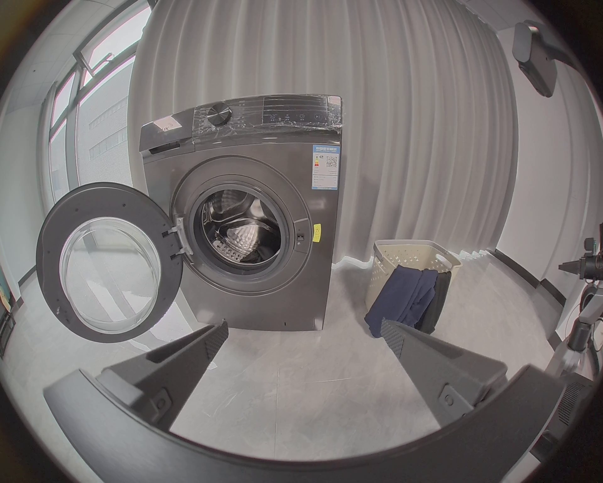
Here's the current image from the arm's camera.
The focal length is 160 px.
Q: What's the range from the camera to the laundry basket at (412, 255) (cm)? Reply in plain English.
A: Roughly 75.0 centimetres.
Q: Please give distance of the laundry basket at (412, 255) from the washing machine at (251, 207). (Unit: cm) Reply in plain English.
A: Best guess: 83.5 centimetres.
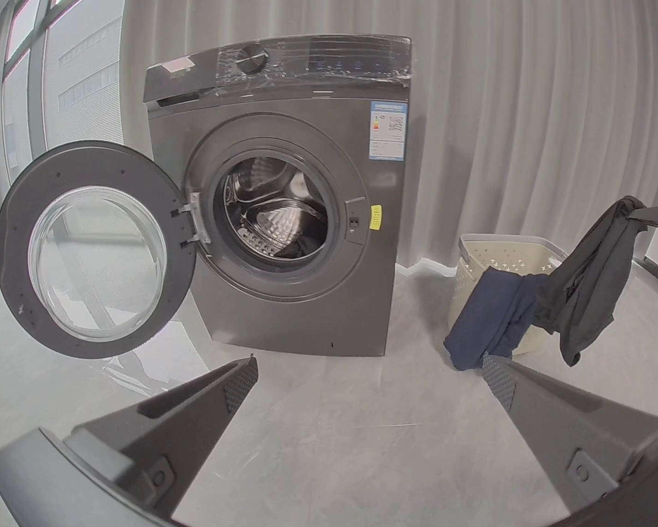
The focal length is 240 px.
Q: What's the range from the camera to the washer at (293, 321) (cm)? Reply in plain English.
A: Roughly 68.3 centimetres.
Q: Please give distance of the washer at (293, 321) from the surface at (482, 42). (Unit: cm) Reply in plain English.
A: Best guess: 123.5 centimetres.
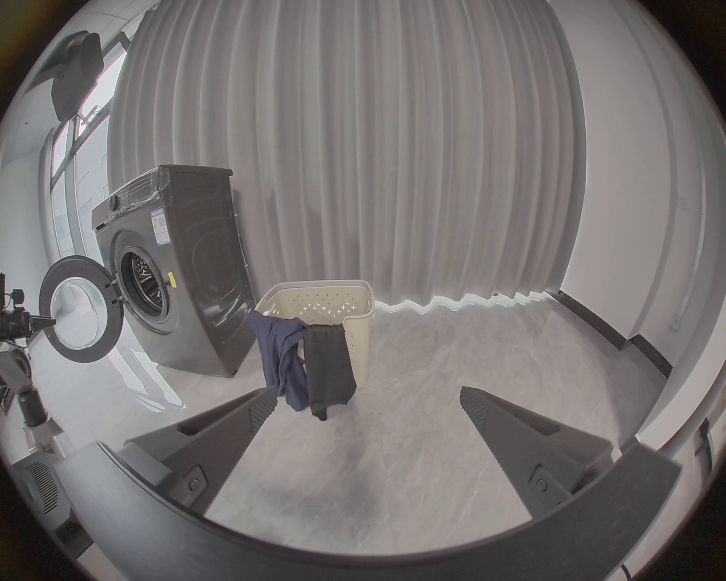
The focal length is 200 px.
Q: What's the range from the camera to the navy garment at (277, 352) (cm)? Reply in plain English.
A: Roughly 52.6 centimetres.
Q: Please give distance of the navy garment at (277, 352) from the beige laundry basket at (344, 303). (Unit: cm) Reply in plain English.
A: Best guess: 33.7 centimetres.
